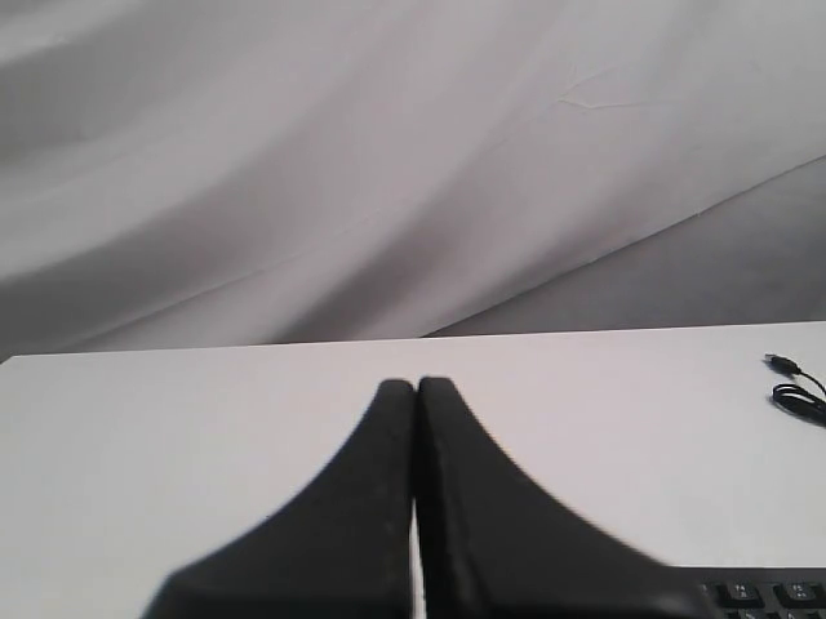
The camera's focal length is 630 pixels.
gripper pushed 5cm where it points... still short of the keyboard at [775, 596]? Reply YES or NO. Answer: YES.
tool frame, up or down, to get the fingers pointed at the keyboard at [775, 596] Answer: Down.
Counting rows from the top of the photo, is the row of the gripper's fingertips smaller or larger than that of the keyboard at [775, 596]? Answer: Smaller.
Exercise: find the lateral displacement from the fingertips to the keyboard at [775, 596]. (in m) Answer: Right: 0.132m.
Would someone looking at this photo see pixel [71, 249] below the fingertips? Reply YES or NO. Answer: NO.
